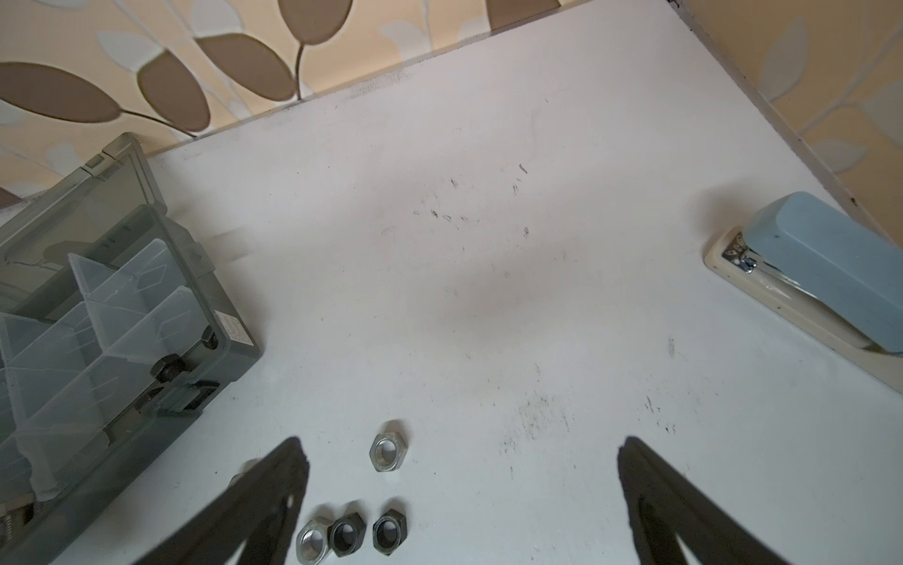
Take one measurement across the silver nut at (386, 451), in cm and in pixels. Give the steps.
Real size ≈ 2.7 cm
Edge pixels: (369, 451), (406, 451)
Size in pixels = 406 - 369 = 37 px
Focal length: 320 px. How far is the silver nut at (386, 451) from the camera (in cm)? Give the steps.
Depth = focal length × real size / size in pixels = 320 × 2.7 / 37 = 23.4 cm
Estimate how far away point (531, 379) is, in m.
0.25
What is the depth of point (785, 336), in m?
0.23
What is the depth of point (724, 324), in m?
0.24
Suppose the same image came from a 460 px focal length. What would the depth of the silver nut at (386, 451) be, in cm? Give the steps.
Depth = focal length × real size / size in pixels = 460 × 2.7 / 37 = 33.6 cm
